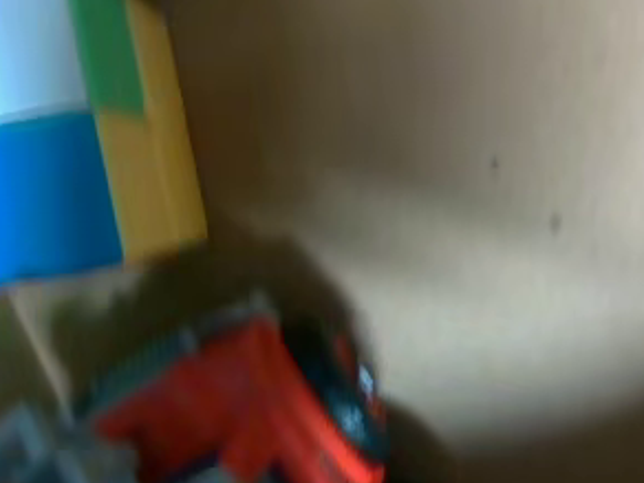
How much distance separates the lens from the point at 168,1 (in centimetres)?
16.3

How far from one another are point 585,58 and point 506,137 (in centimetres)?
2.4

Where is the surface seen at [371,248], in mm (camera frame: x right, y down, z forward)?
(12, 2, 163)

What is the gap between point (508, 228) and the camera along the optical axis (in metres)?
0.160

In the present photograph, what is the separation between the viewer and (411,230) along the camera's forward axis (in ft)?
0.532

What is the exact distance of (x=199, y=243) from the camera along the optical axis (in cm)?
16.7

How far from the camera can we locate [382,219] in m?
0.163

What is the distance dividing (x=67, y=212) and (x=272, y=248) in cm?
5.5

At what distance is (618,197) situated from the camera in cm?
15.7

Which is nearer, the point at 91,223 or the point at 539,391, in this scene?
the point at 91,223

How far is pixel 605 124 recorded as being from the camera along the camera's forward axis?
15.6 centimetres

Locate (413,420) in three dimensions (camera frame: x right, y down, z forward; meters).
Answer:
(0.022, 0.042, 0.165)

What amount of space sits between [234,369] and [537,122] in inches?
3.41

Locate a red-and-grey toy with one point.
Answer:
(215,459)

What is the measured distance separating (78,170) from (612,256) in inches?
4.44

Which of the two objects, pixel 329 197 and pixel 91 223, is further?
pixel 329 197

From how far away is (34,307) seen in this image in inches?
6.71
